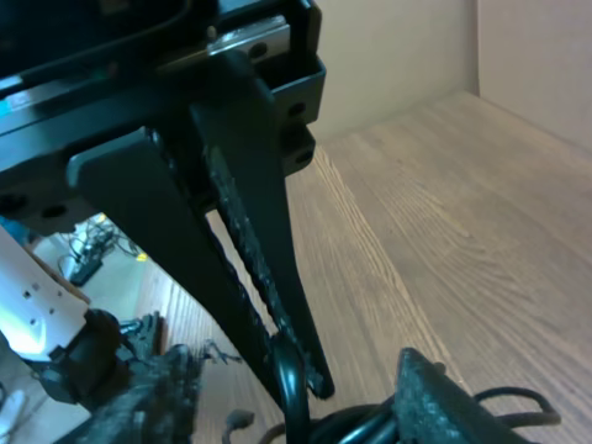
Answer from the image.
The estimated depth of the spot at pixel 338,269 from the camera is 60.9 centimeters.
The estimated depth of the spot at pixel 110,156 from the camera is 8.9 centimeters.
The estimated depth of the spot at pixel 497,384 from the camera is 40.3 centimeters.
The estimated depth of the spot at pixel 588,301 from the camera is 44.1 centimeters.
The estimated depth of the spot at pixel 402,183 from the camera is 73.8 centimeters.
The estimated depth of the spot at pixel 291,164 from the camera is 15.0 centimeters.
